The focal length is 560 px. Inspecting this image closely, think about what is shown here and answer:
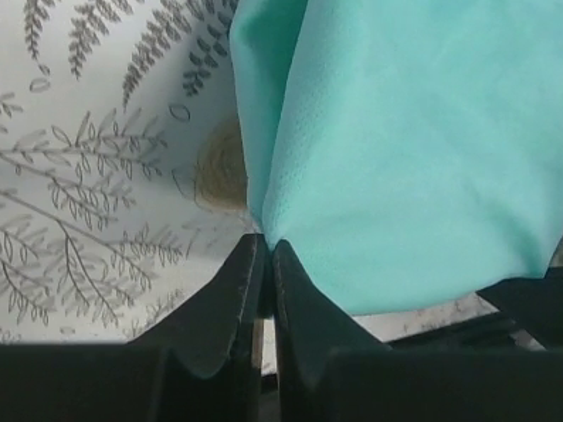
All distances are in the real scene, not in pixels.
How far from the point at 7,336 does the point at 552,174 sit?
0.780ft

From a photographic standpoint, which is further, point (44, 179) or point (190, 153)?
point (190, 153)

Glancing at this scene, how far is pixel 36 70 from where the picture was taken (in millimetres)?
141

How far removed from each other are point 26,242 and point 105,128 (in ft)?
0.14

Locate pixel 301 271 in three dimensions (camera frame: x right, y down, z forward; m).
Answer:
(0.004, 0.012, 0.114)

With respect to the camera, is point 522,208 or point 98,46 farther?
point 522,208

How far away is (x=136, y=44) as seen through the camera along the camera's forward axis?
0.15 m

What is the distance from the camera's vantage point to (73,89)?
0.491ft

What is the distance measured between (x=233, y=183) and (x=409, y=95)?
0.07 metres

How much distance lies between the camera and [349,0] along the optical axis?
0.517 ft

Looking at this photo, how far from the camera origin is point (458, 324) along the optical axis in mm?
451

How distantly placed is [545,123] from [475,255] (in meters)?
0.07

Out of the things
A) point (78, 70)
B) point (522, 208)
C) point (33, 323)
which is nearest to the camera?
point (78, 70)

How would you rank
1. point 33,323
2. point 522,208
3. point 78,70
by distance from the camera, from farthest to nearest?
point 522,208
point 33,323
point 78,70

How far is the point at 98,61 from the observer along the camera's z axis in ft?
0.49

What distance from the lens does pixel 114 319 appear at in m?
0.20

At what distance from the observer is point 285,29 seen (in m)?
0.16

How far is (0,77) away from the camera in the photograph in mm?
136

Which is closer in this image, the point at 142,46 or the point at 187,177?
the point at 142,46

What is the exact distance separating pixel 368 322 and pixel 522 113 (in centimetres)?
16.0

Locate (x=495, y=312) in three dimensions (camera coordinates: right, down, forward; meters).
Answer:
(0.187, 0.088, 0.494)

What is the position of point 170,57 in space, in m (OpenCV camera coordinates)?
(-0.033, -0.047, 0.165)
